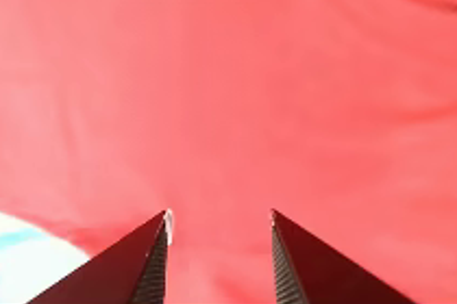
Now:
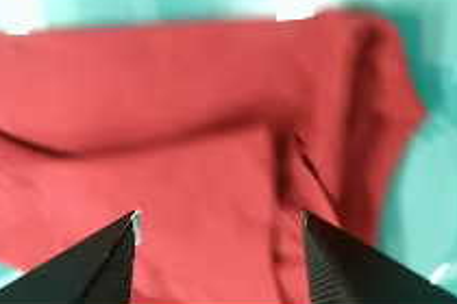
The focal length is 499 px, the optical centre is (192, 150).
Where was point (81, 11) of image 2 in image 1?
out of view
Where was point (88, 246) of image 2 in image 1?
on the gripper
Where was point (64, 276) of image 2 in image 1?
on the gripper
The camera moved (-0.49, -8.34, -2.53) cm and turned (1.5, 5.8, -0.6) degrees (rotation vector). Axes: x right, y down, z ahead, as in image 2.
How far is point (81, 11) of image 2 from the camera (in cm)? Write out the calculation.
In image 1: out of view, so can't triangulate
Estimated depth ≈ 30.3 cm
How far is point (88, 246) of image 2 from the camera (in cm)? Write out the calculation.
In image 1: it moves with the camera, so can't triangulate
Estimated depth ≈ 13.3 cm
